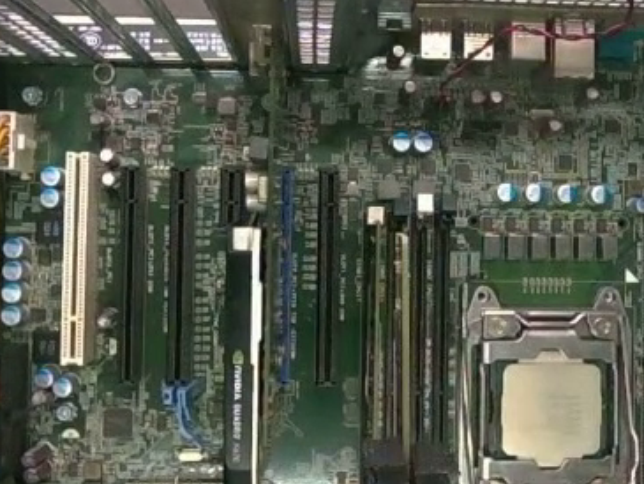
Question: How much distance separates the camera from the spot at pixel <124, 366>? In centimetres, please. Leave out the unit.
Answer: 29

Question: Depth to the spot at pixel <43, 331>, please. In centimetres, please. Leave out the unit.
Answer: 30

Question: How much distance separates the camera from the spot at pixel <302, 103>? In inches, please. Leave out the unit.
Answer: 12

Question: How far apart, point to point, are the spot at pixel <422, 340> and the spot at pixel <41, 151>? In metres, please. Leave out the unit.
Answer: 0.18

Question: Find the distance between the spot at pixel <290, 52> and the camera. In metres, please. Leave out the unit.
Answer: 0.26

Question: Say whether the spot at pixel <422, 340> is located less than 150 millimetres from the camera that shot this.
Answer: Nope

